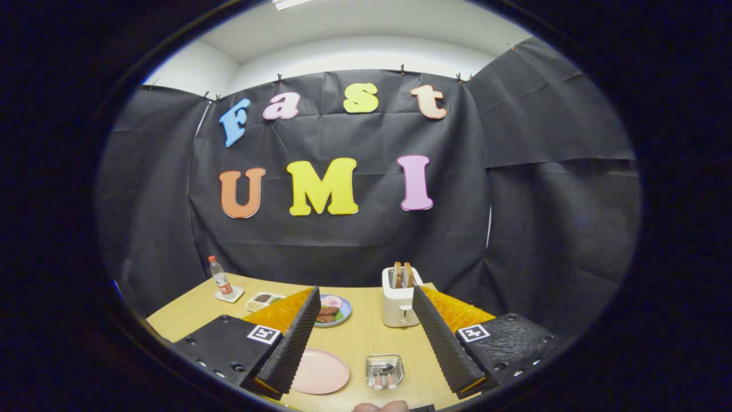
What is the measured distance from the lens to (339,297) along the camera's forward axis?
0.629 m

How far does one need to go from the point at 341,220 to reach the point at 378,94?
2.754 ft

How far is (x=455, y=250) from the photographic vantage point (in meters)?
0.866

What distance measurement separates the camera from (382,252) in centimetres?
87.0

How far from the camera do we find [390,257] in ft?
2.868

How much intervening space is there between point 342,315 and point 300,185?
68.6 centimetres

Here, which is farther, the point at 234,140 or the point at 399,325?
the point at 234,140

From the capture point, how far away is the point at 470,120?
2.729 ft

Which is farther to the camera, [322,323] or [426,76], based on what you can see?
[426,76]

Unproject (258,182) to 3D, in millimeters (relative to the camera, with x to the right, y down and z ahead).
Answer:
(-594, -164, 833)

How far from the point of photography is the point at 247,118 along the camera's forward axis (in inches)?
31.44

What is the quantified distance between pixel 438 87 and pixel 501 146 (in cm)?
59.9

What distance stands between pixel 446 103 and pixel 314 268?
1.296 meters

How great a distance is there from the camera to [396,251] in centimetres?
87.5

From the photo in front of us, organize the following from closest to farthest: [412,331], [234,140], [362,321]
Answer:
[412,331] < [362,321] < [234,140]

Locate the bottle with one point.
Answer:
(221,278)

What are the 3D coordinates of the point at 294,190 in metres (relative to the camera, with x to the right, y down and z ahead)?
(-0.379, -0.105, 0.849)

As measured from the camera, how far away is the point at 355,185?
872mm
